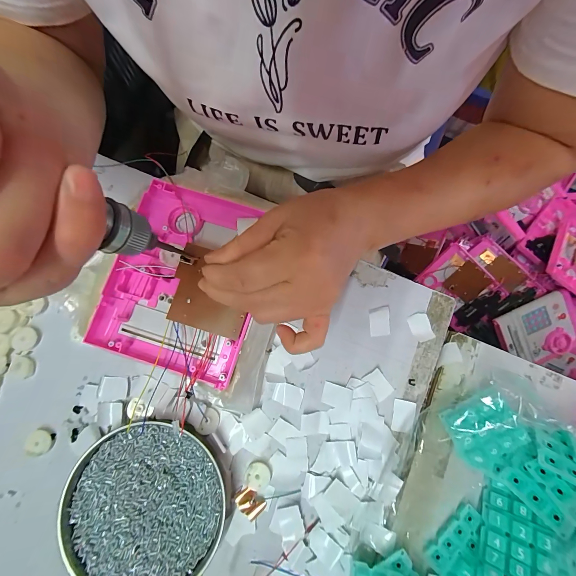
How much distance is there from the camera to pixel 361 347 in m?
0.282

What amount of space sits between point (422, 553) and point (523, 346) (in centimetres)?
50.1

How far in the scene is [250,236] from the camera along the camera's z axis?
190 mm

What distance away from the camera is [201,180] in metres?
0.278

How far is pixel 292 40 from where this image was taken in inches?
6.21

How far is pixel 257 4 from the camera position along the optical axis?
0.533 feet

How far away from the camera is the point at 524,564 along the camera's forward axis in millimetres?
210

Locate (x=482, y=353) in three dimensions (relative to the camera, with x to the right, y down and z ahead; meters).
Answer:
(0.190, 0.064, 0.271)

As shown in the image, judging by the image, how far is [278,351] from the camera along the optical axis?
0.913ft

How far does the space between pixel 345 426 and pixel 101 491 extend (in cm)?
21.9

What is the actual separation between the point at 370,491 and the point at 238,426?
0.441 feet

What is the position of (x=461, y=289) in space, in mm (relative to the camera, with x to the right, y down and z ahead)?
(379, 3, 605)

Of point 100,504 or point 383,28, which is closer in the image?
point 383,28

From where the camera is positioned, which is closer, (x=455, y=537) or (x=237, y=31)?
(x=237, y=31)

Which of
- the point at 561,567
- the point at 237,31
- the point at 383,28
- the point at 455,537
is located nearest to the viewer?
the point at 383,28

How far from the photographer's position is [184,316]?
0.812 feet

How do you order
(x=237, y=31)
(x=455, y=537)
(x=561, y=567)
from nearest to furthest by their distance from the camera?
(x=237, y=31)
(x=561, y=567)
(x=455, y=537)

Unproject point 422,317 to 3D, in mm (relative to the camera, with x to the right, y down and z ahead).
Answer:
(139, 30, 288)

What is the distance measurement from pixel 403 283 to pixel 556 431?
17.2 cm

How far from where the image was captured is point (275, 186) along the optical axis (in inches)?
13.59

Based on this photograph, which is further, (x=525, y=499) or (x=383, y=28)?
(x=525, y=499)

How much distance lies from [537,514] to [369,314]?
0.202 metres

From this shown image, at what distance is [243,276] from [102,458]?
0.221 metres
